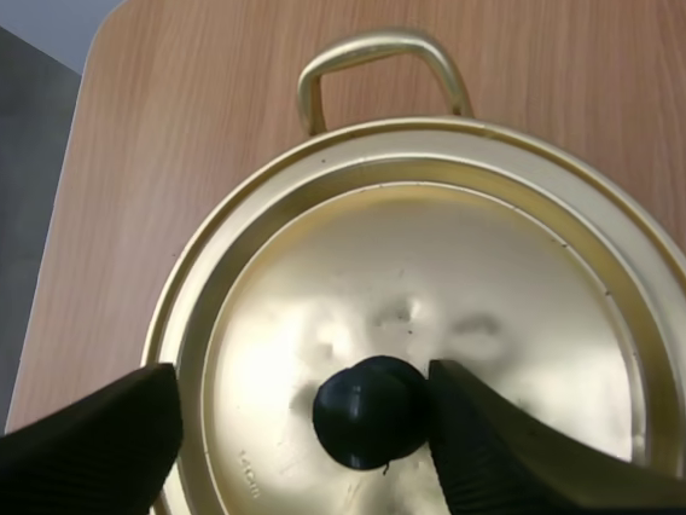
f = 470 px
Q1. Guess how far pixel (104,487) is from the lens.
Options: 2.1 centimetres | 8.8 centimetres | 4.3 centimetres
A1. 8.8 centimetres

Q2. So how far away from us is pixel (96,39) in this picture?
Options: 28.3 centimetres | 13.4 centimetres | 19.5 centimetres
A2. 28.3 centimetres

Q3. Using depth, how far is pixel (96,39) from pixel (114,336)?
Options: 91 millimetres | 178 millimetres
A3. 178 millimetres

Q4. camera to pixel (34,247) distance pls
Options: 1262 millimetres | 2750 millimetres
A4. 1262 millimetres

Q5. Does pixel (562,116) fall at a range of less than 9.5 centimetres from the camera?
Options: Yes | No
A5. No

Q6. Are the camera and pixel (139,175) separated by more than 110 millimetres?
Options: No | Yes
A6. Yes

